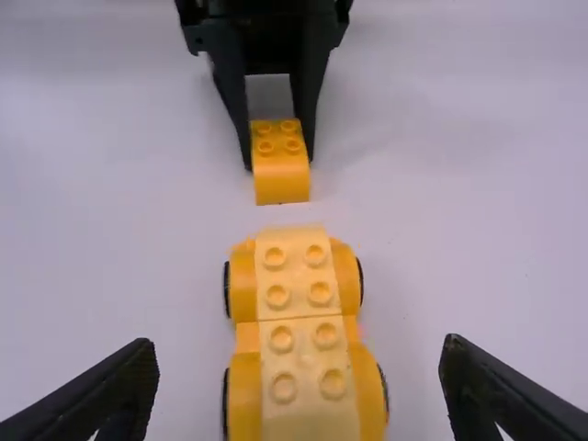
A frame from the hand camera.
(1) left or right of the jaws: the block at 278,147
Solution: left
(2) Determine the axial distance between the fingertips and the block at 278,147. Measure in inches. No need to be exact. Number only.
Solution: 5
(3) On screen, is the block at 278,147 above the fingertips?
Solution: yes
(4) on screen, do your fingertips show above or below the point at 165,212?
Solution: below
